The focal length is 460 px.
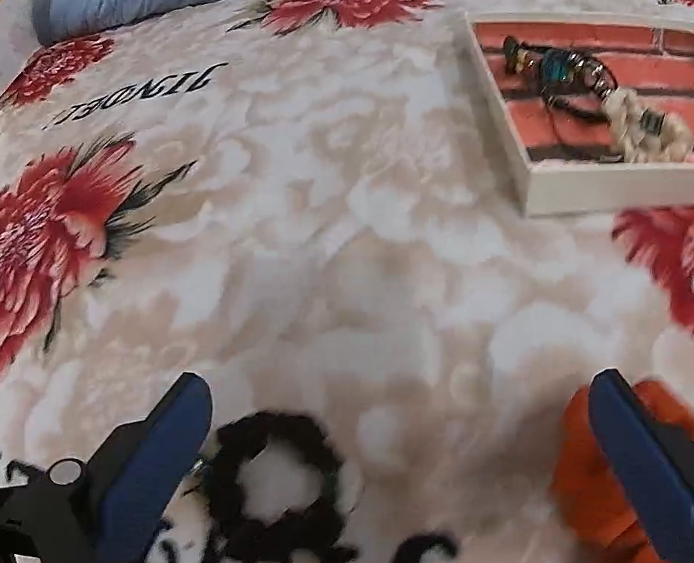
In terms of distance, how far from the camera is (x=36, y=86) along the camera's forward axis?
0.619 metres

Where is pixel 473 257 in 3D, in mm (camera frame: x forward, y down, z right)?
(229, -12, 65)

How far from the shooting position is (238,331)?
230 millimetres

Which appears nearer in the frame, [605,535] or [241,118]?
[605,535]

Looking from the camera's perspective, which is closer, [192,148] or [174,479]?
[174,479]

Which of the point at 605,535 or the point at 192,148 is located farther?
the point at 192,148

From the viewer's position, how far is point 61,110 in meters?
0.512

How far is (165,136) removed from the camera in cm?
37.2

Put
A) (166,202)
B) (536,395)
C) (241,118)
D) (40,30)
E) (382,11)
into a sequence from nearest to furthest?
(536,395), (166,202), (241,118), (382,11), (40,30)

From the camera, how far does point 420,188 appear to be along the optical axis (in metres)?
0.263

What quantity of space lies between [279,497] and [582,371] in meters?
0.140

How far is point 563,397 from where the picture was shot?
0.177 meters

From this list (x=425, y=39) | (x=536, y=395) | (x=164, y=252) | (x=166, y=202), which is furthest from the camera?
(x=425, y=39)

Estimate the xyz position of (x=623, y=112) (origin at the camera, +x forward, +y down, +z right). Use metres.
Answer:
(0.232, -0.102, 0.168)

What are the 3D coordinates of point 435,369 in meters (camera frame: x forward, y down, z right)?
(0.197, 0.039, 0.038)

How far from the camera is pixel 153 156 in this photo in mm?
354

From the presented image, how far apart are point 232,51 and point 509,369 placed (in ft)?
1.536

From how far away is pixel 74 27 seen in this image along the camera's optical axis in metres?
0.712

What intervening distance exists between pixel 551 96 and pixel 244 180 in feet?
0.740

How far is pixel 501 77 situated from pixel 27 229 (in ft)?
1.393

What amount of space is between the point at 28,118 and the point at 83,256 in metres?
0.441

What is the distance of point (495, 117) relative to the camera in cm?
28.0

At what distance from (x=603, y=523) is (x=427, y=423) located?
8.4 cm
